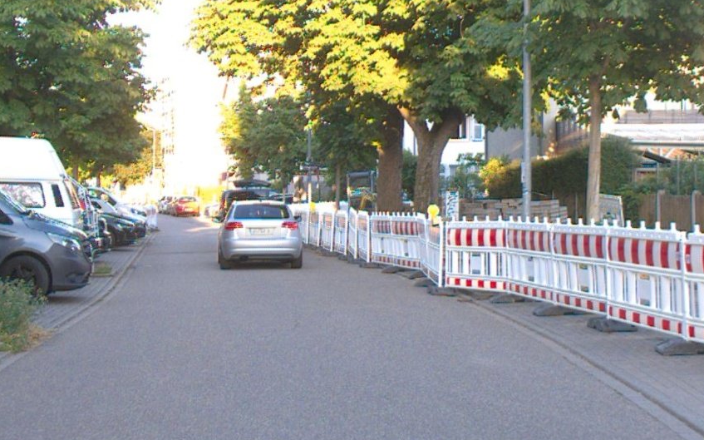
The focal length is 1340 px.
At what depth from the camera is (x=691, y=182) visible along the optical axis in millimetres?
30950

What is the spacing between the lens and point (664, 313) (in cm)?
1336

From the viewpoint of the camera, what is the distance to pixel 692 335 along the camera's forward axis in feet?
41.4

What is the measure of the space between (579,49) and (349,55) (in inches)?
610

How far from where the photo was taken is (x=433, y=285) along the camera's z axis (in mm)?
21476

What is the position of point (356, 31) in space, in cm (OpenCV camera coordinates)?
(11, -474, 3529)

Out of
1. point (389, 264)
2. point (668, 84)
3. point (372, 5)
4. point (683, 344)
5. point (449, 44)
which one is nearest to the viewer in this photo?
point (683, 344)

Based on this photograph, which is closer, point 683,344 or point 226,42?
point 683,344

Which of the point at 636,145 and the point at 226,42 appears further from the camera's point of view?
the point at 636,145

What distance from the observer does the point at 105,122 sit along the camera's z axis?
44039 millimetres

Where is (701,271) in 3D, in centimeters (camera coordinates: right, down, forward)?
(329, 46, 1257)

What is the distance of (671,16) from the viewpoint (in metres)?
20.0

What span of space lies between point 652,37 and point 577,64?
195 cm

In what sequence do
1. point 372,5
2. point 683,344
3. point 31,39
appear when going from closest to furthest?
point 683,344 < point 31,39 < point 372,5

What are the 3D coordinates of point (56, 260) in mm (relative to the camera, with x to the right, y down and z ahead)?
(-4170, 543, 19093)

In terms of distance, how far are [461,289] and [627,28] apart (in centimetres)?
497

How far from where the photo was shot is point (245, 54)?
36019mm

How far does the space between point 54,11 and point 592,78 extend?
10.1m

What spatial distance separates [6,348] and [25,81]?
1416 cm

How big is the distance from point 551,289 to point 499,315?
4.28ft

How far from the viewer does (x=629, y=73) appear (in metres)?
20.6

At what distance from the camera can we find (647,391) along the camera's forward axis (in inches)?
402

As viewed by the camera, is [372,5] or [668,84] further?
[372,5]
